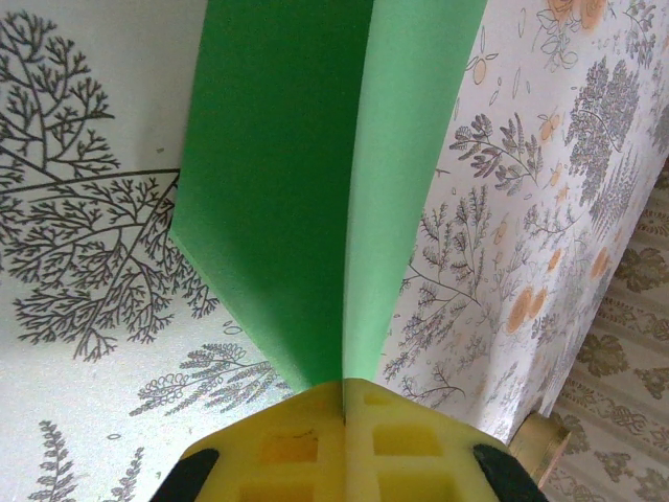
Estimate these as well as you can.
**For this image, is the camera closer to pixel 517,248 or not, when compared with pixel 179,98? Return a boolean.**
false

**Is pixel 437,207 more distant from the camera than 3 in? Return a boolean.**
true

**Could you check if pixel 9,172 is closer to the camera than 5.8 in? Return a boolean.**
true

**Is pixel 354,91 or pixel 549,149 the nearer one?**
Pixel 354,91 is nearer the lens.

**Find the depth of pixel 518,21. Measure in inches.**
Estimated at 6.6 in.

